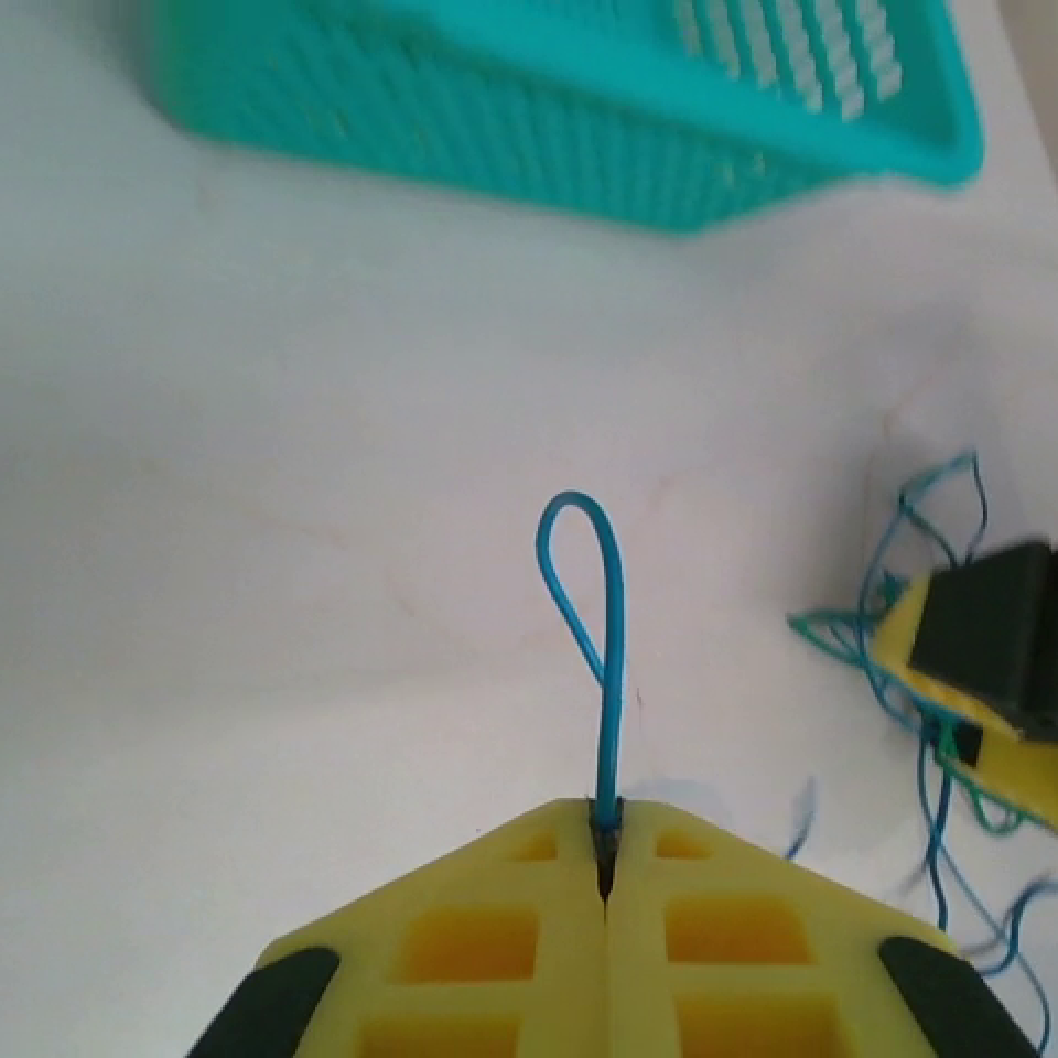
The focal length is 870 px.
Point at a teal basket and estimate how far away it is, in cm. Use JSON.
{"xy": [675, 115], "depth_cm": 19.8}
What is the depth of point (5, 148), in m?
0.206
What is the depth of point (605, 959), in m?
0.062
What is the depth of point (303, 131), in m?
0.227
